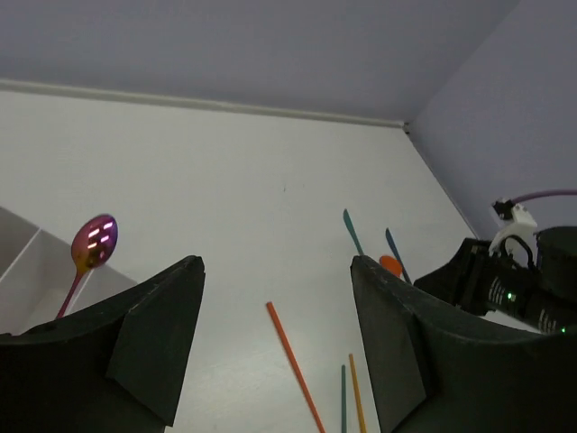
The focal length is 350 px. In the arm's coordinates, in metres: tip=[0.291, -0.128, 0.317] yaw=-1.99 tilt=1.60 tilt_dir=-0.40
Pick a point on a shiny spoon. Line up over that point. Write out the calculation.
Shiny spoon: at (93, 242)
Spot straight below the gripper: (168, 413)
Offset right in the picture ≈ -0.108 m
Offset up in the picture ≈ 0.106 m
Picture right, in the arm's axes = (cos(yaw), sin(yaw)) = (cos(-1.99), sin(-1.99)) = (-0.407, -0.913)
Picture up, in the arm's axes = (-sin(yaw), cos(yaw)) = (0.913, -0.407)
Move = offset right × picture right + offset up × picture up = -0.108 × (-0.407, -0.913) + 0.106 × (0.913, -0.407) = (0.141, 0.055) m
Target = tip + move = (0.291, -0.128) + (0.141, 0.055) = (0.432, -0.073) m
Length of the move = √(0.141² + 0.055²) = 0.151 m
Lined up before moving (within 0.02 m)? 0.151 ≥ 0.02, so no
